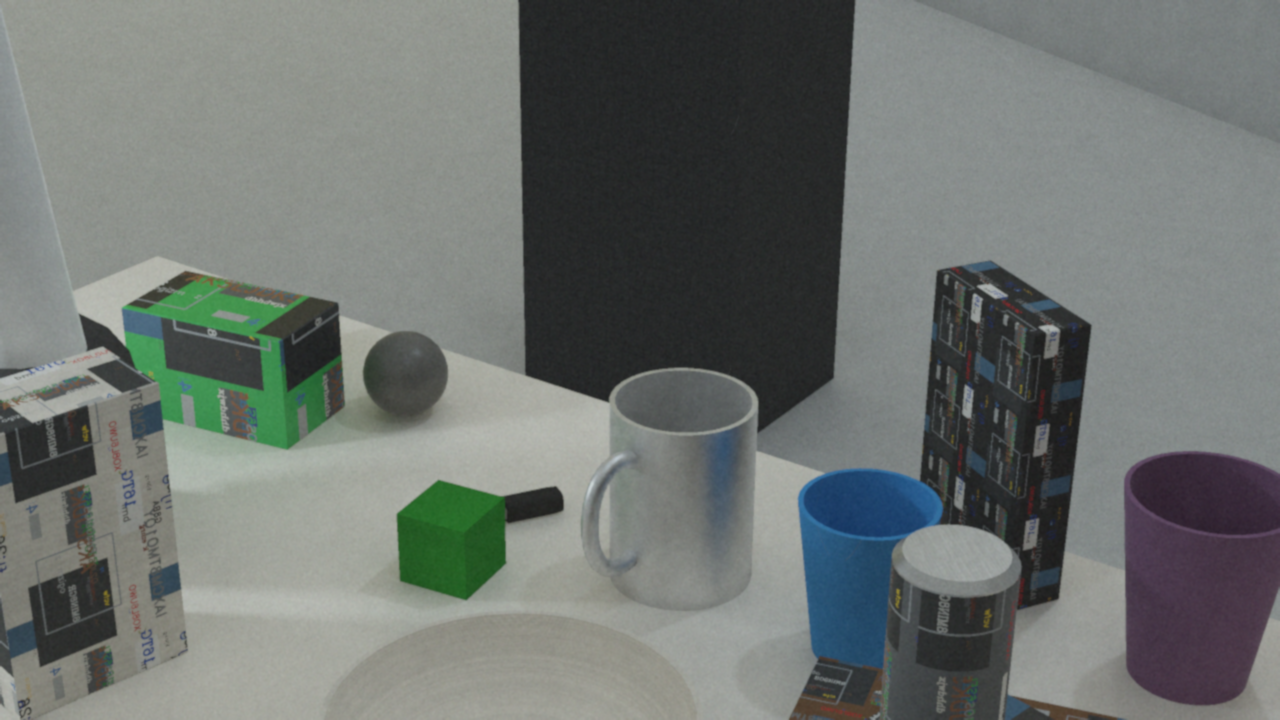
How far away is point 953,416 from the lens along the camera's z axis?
1107 mm

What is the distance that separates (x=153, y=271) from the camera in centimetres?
152.1

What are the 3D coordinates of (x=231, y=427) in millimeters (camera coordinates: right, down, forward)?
(-266, 44, 1272)

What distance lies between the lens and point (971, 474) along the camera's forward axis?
110.0 cm

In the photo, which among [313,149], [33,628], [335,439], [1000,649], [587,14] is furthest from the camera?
[313,149]

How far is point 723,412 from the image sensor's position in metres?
1.119

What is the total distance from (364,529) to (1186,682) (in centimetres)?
48.0

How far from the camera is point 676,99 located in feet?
8.937

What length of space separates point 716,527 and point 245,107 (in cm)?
347.1

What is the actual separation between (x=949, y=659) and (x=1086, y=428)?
2.269m

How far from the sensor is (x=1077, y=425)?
105.7cm

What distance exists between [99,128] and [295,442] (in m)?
3.151

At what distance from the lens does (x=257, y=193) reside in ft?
12.709

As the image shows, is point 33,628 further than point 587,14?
No

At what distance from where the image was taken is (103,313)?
1.449 metres

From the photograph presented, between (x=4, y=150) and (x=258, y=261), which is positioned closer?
(x=4, y=150)

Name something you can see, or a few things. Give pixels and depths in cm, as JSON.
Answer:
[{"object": "ball", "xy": [405, 373], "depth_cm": 127.0}, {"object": "cup", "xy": [1198, 575], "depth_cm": 97.3}]

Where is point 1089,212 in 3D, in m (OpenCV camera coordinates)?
(0.880, -0.289, 3.819)
